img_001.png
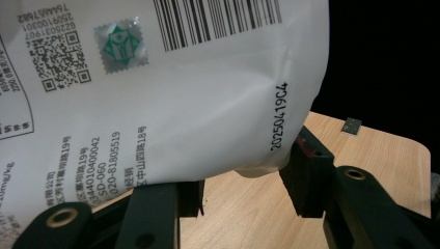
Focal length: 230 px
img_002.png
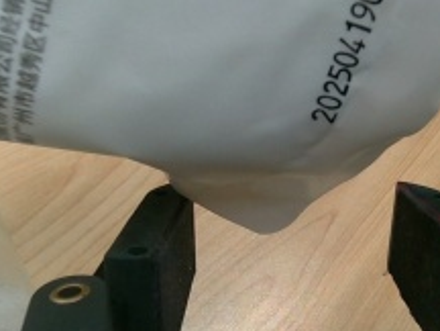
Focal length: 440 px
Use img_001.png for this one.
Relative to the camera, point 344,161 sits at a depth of 0.277m.
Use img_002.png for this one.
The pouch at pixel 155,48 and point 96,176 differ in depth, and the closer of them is the pouch at pixel 155,48.
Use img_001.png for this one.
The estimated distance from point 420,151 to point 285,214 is 0.215m.
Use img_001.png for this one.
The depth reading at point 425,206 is 0.220m.
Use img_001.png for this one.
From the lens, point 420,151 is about 0.288m away.
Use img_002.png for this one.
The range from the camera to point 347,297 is 0.162m.
